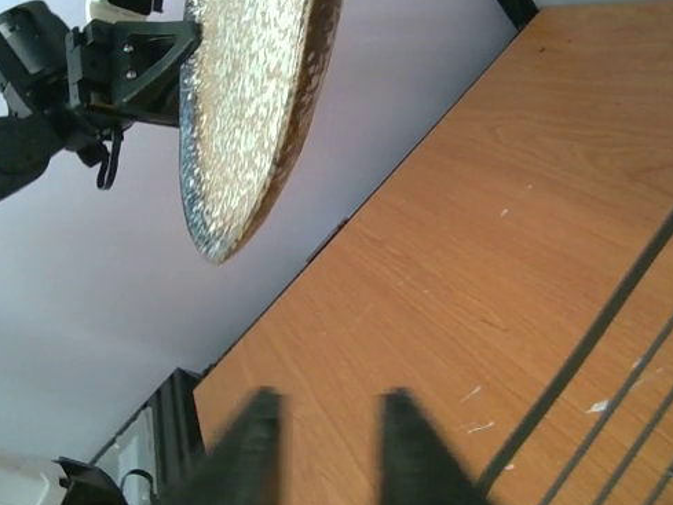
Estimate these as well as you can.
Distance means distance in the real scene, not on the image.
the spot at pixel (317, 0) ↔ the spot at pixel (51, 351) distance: 73.3 centimeters
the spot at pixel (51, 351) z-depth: 73.6 centimeters
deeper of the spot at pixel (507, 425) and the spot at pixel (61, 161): the spot at pixel (61, 161)
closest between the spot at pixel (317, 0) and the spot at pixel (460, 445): the spot at pixel (317, 0)
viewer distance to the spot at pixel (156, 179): 69.6 centimeters
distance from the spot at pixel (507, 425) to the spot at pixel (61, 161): 57.8 centimeters
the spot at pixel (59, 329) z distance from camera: 72.7 centimeters
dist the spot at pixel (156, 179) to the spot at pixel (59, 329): 24.6 centimeters
